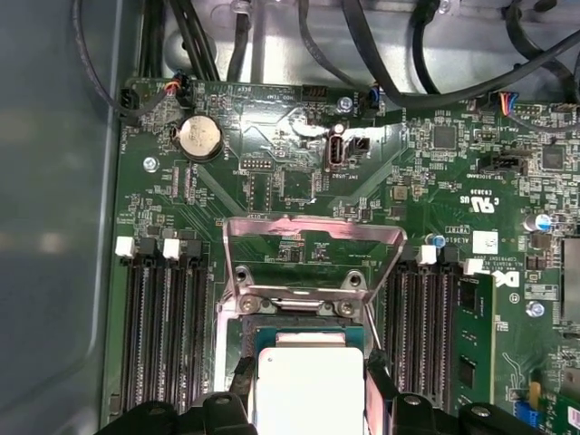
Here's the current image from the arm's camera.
Q1. Looking at this photo, what's the depth of the socket located at x=283, y=321 in millimeters? Return JSON.
A1. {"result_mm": 163}

Q2. Is the round coin battery located at x=198, y=137 nearer to the camera than the cpu located at x=311, y=386, or the other way round? Return JSON.
A2. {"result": "cpu"}

Q3. How far is the surface at x=138, y=275 from where the picture was taken in millimeters? Return JSON.
A3. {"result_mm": 170}

Q4. Which one is closer up, the surface at x=90, y=178 or the surface at x=259, y=128? Return JSON.
A4. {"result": "surface at x=90, y=178"}

Q5. What distance separates the surface at x=178, y=43 from the camera in millimeters? Return JSON.
A5. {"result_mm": 196}

Q6. From this vantage point, how far off is the surface at x=281, y=410 in millimeters? Return JSON.
A6. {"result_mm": 143}

Q7. Which lies at a shorter distance from the camera: the surface at x=163, y=418 or the surface at x=282, y=41? Return JSON.
A7. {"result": "surface at x=163, y=418"}

